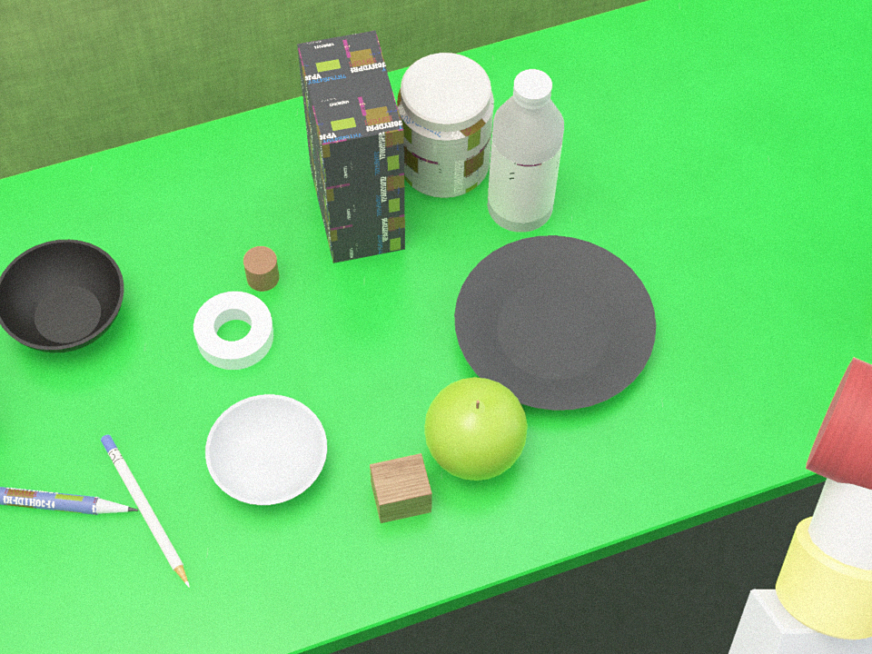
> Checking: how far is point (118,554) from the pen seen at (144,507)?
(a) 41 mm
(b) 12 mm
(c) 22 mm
(a) 41 mm
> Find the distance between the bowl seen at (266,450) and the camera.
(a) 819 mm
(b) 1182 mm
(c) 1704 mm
(b) 1182 mm
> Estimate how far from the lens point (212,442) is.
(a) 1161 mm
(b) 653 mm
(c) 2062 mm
(a) 1161 mm
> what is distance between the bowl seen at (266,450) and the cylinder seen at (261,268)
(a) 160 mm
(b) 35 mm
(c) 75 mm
(a) 160 mm
